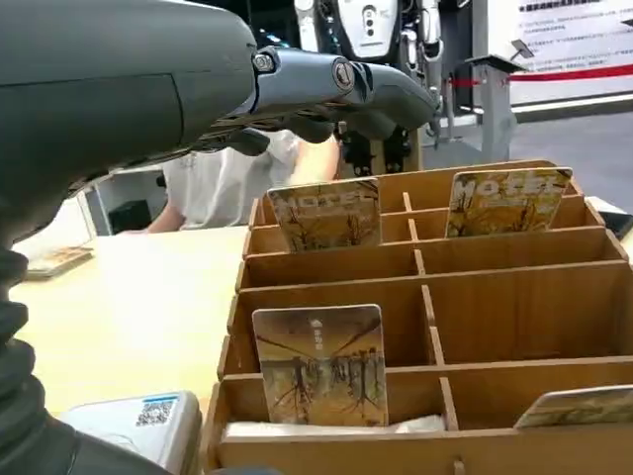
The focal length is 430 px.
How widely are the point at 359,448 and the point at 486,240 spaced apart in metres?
0.116

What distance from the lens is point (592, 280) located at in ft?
0.624

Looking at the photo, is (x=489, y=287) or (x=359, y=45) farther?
(x=359, y=45)

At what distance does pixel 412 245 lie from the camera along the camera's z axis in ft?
0.707

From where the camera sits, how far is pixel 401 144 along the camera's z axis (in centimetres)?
222.1

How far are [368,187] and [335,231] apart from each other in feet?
0.104

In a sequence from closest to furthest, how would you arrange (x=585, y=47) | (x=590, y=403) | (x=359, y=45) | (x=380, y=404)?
1. (x=590, y=403)
2. (x=380, y=404)
3. (x=359, y=45)
4. (x=585, y=47)

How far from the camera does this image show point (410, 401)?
0.170 m

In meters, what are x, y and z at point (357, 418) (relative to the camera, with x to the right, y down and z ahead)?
(0.017, 0.073, 0.173)

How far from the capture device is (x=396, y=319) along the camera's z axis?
20.6 cm

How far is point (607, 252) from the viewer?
0.657ft

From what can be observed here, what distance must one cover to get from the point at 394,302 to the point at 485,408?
59 mm

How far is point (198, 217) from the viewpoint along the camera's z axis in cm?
96.4

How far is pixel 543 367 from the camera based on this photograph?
0.521 feet

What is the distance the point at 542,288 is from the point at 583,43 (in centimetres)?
620.7

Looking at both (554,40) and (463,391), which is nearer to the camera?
(463,391)

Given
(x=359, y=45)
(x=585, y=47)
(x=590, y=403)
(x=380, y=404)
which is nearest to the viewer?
(x=590, y=403)

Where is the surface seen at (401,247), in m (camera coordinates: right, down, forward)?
(0.043, 0.005, 0.217)

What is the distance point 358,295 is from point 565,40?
20.261 feet

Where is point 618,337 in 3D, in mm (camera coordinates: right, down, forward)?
(138, 46, 195)

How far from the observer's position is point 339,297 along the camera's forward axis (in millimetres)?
205

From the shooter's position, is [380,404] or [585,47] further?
[585,47]

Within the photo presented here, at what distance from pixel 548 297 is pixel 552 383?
4.8cm
